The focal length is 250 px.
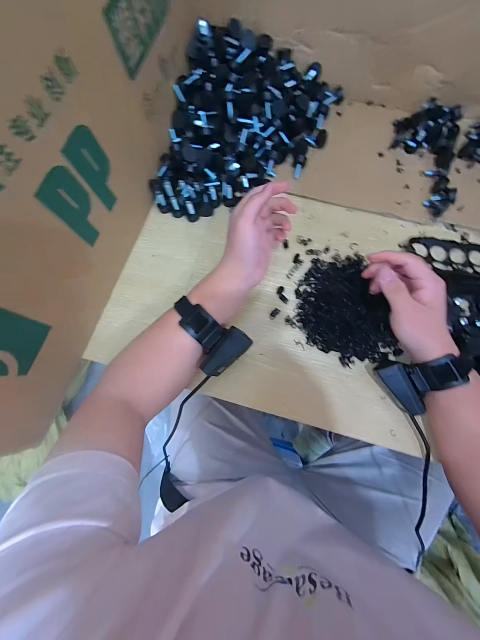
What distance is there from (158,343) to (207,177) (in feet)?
0.933

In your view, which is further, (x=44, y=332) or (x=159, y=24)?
(x=159, y=24)

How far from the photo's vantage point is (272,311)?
1.251 feet

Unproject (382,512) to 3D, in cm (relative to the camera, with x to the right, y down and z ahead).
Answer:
(23.6, 31.9, 42.1)

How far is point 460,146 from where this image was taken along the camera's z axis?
0.442 meters

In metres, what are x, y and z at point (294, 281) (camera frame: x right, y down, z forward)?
(0.085, -0.060, 0.395)

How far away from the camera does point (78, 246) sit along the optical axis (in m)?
0.339

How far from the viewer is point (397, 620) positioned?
0.240m

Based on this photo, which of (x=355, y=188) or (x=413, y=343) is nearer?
(x=413, y=343)

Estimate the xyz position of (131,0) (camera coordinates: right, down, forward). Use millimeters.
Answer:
(-124, -364, 289)

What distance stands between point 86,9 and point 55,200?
181mm

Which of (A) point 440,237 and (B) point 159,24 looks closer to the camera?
(B) point 159,24

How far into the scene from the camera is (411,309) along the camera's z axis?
28.5 cm

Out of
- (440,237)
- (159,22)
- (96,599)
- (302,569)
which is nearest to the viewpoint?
(96,599)

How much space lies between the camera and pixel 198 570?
0.195 meters

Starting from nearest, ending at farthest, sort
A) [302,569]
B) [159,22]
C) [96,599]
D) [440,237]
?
[96,599] < [302,569] < [159,22] < [440,237]

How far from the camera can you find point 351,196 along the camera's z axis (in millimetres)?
439

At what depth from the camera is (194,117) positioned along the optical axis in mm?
410

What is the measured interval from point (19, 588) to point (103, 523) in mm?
52

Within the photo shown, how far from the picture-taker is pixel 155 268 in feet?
1.346

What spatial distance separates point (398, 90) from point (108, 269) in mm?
587

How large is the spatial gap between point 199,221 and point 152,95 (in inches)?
6.92

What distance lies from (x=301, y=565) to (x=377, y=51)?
0.765m
